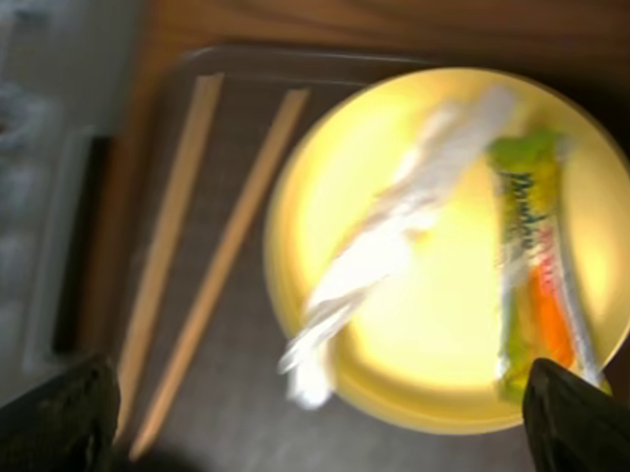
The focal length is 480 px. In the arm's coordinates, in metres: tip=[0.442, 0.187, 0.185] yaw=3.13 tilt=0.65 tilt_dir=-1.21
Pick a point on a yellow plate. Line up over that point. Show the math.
Yellow plate: pixel (416, 345)
Spot straight below the gripper: (402, 341)
Offset right in the image: about 0.007 m
Offset up in the image: about -0.002 m
Image right, in the arm's axes = (cos(yaw), sin(yaw)) = (cos(3.13), sin(3.13)) = (-1.000, 0.012)
Image up, in the arm's axes = (-sin(yaw), cos(yaw)) = (-0.012, -1.000)
Move = offset right * image right + offset up * image up = 0.007 * (-1.000, 0.012) + (-0.002) * (-0.012, -1.000) = (-0.007, 0.002) m
Goal = tip + move = (0.442, 0.187) + (-0.007, 0.002) = (0.435, 0.189) m
Distance to move = sqrt((-0.007)^2 + 0.002^2) = 0.007 m
Lined up before the move (within 0.02 m)? 0.007 < 0.02, so yes
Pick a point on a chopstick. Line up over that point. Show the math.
Chopstick: pixel (291, 107)
Spot straight below the gripper: (402, 341)
Offset right in the image: about -0.067 m
Offset up in the image: about 0.144 m
Image right, in the arm's axes = (cos(yaw), sin(yaw)) = (cos(3.13), sin(3.13)) = (-1.000, 0.012)
Image up, in the arm's axes = (-sin(yaw), cos(yaw)) = (-0.012, -1.000)
Move = offset right * image right + offset up * image up = -0.067 * (-1.000, 0.012) + 0.144 * (-0.012, -1.000) = (0.065, -0.145) m
Goal = tip + move = (0.442, 0.187) + (0.065, -0.145) = (0.507, 0.042) m
Distance to move = sqrt(0.065^2 + (-0.145)^2) = 0.159 m
Lined up before the move (within 0.02 m)? 0.159 >= 0.02, so no
